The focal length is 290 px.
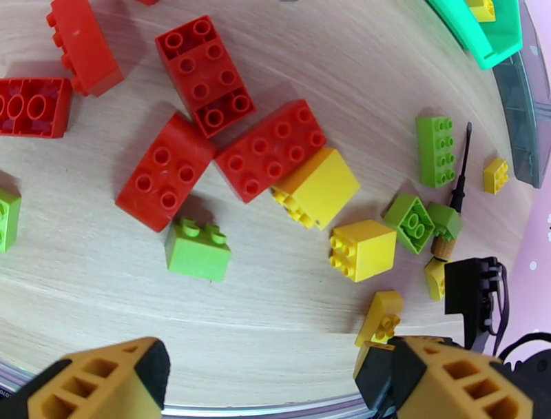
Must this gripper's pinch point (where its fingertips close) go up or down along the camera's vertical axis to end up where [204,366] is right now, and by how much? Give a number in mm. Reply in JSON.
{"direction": "down", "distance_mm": 73}

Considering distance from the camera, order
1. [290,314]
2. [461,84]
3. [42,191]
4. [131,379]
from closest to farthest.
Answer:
[131,379]
[42,191]
[290,314]
[461,84]

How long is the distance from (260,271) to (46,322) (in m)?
0.169

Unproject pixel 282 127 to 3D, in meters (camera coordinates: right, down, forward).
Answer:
(0.002, -0.049, 0.157)

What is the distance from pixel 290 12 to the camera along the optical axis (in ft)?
0.514

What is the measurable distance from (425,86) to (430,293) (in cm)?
23.6

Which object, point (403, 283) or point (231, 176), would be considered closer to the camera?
point (231, 176)

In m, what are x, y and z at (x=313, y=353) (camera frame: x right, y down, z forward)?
(0.034, 0.130, 0.250)

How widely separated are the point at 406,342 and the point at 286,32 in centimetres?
18.3

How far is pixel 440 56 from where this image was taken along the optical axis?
8.75 inches

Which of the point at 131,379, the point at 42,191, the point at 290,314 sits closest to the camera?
the point at 131,379

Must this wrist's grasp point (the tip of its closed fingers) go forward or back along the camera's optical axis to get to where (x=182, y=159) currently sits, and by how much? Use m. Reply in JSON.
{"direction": "forward", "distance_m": 0.051}

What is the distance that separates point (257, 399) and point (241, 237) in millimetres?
173

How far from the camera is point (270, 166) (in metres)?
0.157

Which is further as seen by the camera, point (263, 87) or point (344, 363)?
point (344, 363)

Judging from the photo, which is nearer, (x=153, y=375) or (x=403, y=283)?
(x=153, y=375)

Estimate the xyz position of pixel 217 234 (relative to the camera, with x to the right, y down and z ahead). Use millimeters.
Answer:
(-33, 10, 154)

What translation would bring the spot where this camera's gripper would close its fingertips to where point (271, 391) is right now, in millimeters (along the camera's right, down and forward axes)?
(-9, 124, 154)

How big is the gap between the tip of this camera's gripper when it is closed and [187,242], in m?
0.078

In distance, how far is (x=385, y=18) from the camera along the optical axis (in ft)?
0.609

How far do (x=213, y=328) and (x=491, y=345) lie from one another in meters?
0.726

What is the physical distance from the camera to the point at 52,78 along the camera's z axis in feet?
0.311

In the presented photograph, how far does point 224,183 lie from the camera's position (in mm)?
173

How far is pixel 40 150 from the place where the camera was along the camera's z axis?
119 millimetres

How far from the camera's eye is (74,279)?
146 mm

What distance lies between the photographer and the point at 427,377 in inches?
2.52

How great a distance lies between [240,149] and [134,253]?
0.090 metres
